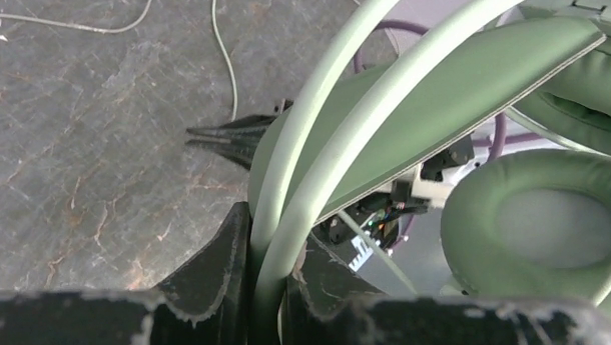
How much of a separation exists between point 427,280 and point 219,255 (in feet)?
2.24

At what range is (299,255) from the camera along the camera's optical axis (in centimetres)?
9.7

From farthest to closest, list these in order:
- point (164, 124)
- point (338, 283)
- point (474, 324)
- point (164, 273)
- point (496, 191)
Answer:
point (164, 124)
point (164, 273)
point (496, 191)
point (338, 283)
point (474, 324)

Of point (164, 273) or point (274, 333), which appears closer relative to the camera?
point (274, 333)

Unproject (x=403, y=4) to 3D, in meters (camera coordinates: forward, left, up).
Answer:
(0.793, -0.177, 0.308)

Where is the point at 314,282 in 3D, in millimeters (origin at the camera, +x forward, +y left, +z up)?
(83, -1, -21)

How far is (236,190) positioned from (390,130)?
445 mm

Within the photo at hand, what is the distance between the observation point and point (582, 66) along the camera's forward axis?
159 mm

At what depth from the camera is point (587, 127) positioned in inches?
7.29

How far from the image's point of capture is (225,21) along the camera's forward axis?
22.98 inches

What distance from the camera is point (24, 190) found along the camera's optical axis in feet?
1.30

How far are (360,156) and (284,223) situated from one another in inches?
1.16

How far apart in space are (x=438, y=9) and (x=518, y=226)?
634 millimetres

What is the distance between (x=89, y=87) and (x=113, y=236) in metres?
0.17

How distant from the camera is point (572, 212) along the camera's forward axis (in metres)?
0.22

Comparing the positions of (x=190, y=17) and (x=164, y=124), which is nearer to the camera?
(x=164, y=124)

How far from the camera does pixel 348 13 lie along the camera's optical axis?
2.459 ft

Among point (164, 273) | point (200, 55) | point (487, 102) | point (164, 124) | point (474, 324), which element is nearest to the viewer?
point (474, 324)

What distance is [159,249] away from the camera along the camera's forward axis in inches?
18.49

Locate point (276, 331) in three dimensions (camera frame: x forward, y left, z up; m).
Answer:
(0.099, 0.007, -0.036)

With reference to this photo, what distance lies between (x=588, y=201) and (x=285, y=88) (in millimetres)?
463

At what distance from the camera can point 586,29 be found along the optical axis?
13.1 cm

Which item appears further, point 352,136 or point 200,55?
point 200,55
